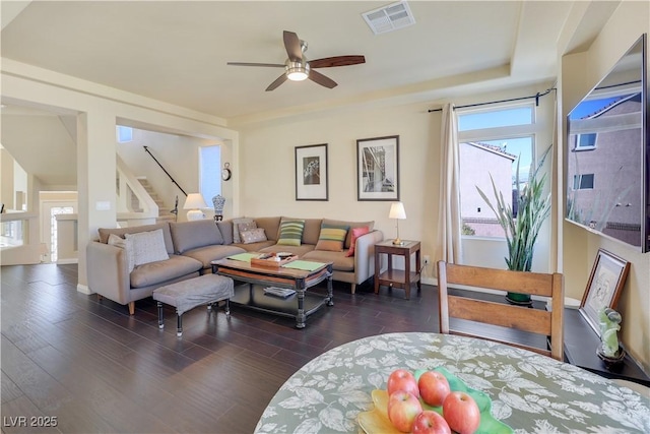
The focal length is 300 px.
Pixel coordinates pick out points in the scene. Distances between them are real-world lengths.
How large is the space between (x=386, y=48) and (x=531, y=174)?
2.25 metres

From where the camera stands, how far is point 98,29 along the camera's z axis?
106 inches

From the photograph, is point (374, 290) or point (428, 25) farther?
point (374, 290)

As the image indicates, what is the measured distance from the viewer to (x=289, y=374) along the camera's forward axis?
2197 millimetres

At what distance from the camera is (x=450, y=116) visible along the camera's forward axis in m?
3.96

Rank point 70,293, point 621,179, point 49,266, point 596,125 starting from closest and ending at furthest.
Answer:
point 621,179 → point 596,125 → point 70,293 → point 49,266

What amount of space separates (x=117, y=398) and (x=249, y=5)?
2941 millimetres

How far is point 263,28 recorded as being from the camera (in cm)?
268

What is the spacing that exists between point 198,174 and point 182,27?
4812 mm

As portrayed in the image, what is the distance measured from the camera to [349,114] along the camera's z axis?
4.86 meters

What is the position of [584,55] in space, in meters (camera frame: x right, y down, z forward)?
(1.98, -1.23, 2.29)

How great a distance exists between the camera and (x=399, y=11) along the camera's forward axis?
8.01 ft

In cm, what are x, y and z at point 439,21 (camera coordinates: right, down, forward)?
(99, -168, 260)

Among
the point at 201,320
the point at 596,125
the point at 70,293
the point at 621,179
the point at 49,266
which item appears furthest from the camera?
the point at 49,266

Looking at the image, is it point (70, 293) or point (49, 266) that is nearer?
point (70, 293)

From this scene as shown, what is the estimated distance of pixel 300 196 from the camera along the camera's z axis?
5457 mm

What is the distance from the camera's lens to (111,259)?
334 centimetres

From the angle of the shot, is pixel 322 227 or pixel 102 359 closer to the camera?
pixel 102 359

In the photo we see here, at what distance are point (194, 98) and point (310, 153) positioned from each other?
1.98 metres

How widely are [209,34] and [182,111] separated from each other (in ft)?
8.47

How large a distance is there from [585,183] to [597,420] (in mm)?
1644

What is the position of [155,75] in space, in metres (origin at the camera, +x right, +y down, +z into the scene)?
(-2.06, -1.72, 3.67)

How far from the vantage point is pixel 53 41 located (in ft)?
9.37
